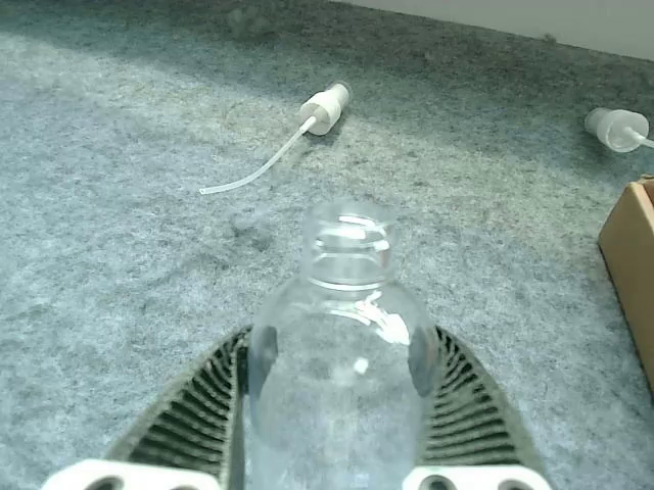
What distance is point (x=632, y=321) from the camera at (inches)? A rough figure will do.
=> 8 inches
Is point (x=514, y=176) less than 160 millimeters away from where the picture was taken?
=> no
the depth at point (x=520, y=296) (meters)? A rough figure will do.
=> 0.23 meters
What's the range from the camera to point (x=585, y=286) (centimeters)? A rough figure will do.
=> 23 centimeters
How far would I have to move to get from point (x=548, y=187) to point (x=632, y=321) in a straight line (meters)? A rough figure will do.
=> 0.09 meters
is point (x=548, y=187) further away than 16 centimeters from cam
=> yes
